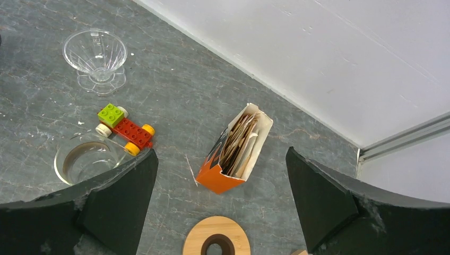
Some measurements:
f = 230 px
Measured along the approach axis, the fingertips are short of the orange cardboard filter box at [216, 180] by 0.097 m.
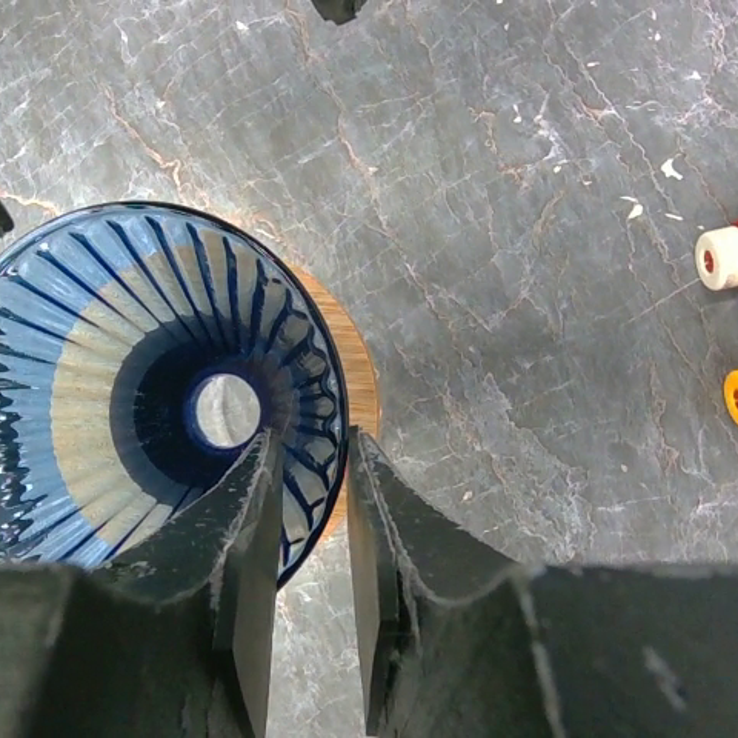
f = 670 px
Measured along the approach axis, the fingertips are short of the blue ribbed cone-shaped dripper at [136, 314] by 0.043 m.
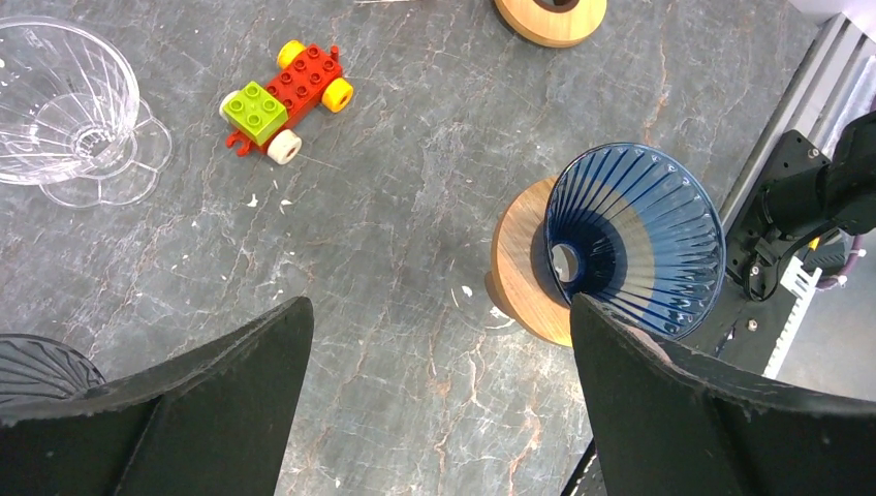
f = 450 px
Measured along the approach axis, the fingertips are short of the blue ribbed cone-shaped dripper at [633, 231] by 0.085 m.
